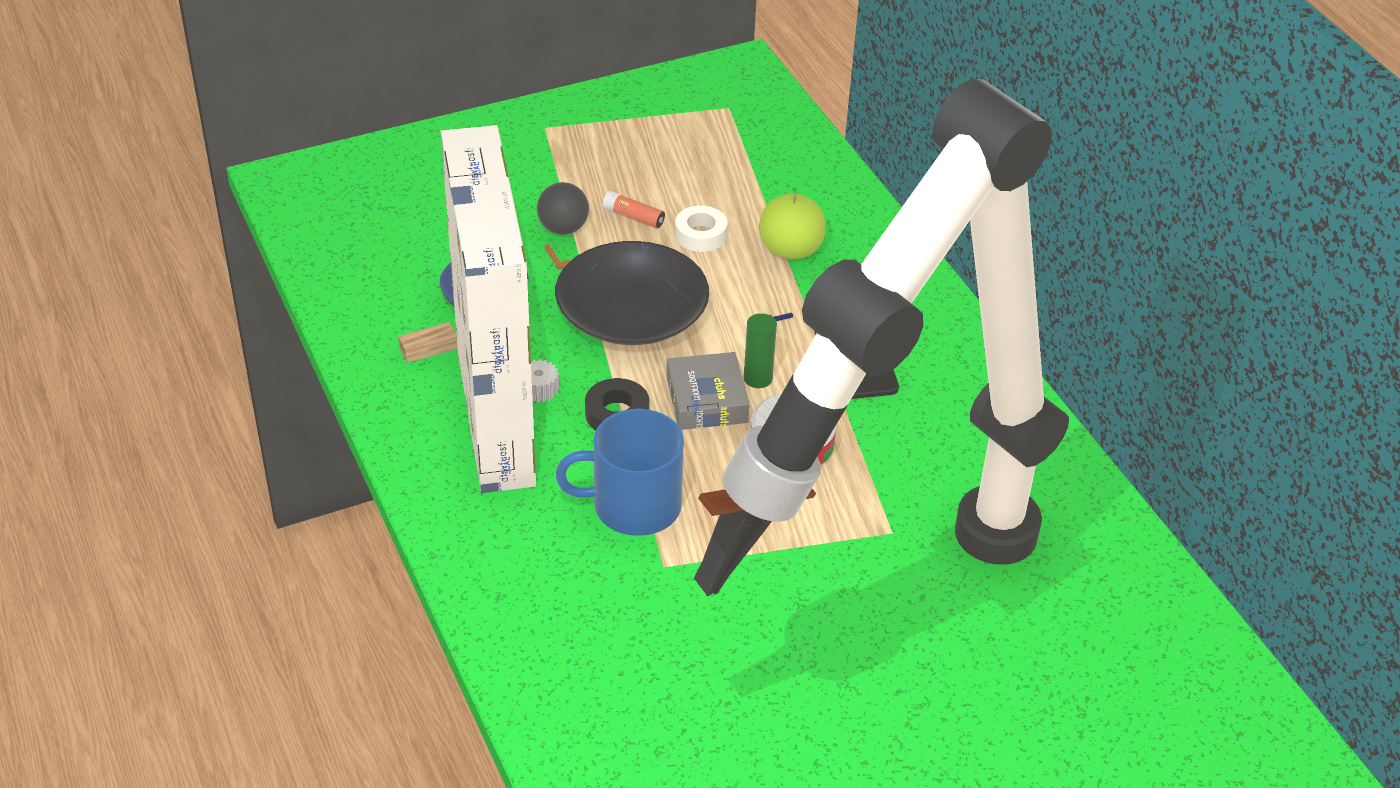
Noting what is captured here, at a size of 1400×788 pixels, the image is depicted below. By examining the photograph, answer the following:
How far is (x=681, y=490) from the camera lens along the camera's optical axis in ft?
6.210

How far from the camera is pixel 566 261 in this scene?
85.15 inches

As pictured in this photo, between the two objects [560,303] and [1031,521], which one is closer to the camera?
[1031,521]

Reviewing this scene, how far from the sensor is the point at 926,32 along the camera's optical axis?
2.392m

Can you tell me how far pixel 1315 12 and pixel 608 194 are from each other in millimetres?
814

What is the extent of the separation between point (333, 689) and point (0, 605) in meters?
0.483

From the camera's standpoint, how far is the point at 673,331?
2.076 m

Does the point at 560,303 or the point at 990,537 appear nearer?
the point at 990,537

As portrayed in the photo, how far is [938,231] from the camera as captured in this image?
1442mm

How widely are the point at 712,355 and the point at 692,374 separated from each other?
1.40 inches

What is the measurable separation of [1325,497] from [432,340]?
90.9 cm

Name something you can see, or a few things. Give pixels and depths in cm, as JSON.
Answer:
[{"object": "cylinder", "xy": [760, 350], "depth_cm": 200.0}]

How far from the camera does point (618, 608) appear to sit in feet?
5.981

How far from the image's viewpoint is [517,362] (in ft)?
5.934

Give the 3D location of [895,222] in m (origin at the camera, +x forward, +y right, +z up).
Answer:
(1.451, 0.144, 0.126)

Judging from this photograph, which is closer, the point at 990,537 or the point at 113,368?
the point at 990,537

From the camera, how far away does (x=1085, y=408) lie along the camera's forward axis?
229.0cm

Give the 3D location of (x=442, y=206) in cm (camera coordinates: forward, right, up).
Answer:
(223.5, -29.2, 21.3)
